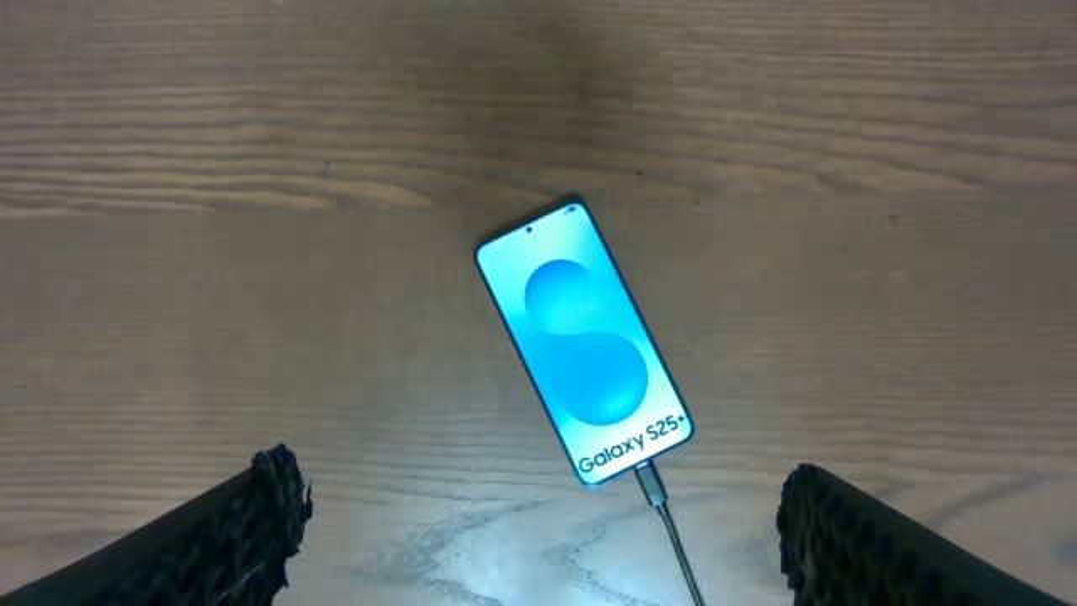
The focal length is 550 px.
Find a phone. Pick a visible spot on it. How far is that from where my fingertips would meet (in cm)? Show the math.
Where the fingertips would meet: at (538, 496), depth ≈ 9.5 cm
Phone: at (611, 398), depth ≈ 32.0 cm
Forward = object depth − fingertip depth = 32.0 − 9.5 = 22.5 cm
Right of the fingertips ≈ 4.1 cm
Down from the fingertips ≈ 2.2 cm
Distance = √(forward² + right² + down²) = √(22.5² + 4.1² + 2.2²) = 23.0 cm
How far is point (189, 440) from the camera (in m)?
0.324
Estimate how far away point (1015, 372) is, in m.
0.334
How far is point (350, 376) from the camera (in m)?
0.329
